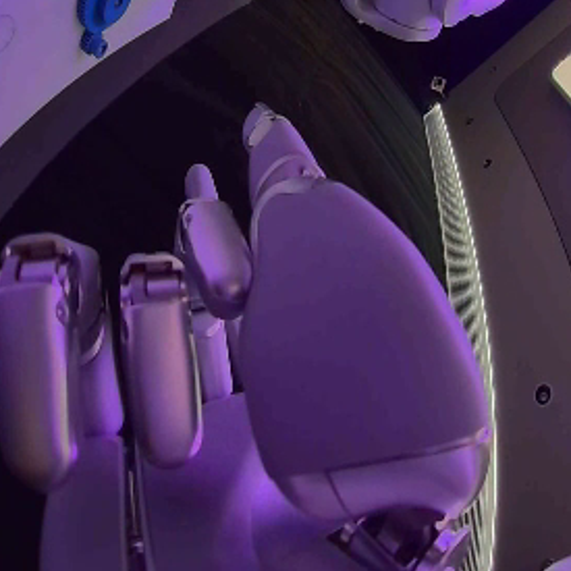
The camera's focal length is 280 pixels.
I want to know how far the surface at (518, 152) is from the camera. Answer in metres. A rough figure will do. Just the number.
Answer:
1.5
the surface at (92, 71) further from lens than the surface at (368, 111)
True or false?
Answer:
false
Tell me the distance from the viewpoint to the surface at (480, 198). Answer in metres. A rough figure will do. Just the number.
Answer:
1.7
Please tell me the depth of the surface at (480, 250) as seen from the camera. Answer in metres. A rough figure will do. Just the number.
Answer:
1.6
